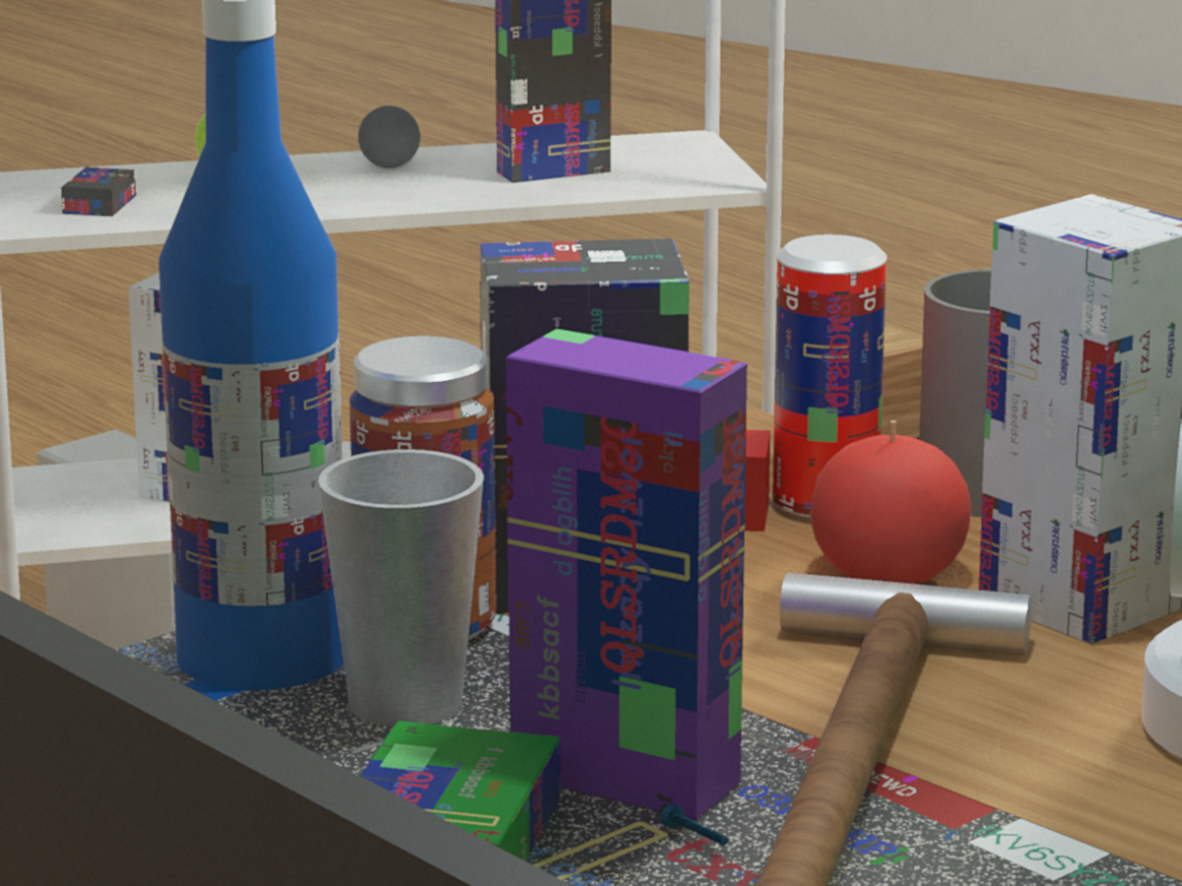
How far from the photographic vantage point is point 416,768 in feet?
4.446

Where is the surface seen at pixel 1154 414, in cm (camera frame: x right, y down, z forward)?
(25.1, -1.3, 152.6)

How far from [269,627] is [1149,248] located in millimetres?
417

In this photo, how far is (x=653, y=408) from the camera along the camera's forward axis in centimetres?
132.5

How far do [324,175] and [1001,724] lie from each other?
152.3 centimetres

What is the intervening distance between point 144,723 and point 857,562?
0.609 meters

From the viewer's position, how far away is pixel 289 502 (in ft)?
4.823

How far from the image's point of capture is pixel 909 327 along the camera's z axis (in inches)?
167.43

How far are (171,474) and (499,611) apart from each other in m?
0.178

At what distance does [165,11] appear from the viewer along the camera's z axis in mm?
5900

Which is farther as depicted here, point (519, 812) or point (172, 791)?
point (519, 812)

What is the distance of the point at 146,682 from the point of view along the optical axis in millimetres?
1044

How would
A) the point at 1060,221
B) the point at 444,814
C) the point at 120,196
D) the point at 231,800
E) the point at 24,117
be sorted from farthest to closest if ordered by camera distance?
1. the point at 24,117
2. the point at 120,196
3. the point at 1060,221
4. the point at 444,814
5. the point at 231,800

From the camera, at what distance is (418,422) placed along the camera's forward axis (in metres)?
1.495

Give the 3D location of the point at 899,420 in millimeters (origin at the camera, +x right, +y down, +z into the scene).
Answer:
(161, -12, 1784)

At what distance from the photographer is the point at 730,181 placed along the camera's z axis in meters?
2.872

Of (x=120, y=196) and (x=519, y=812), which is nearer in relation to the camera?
(x=519, y=812)
